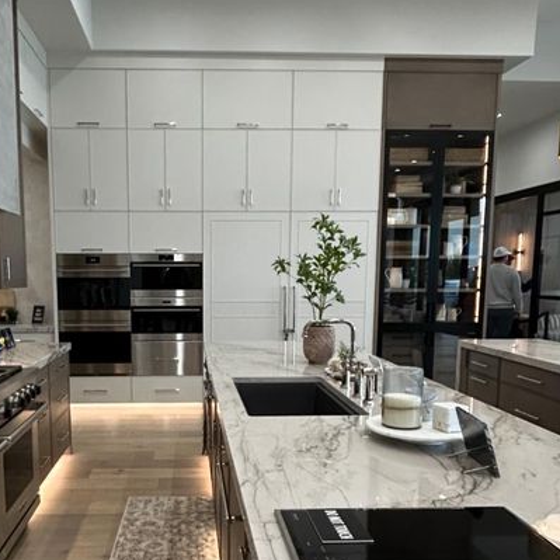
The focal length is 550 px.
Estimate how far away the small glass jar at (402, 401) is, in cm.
155.5
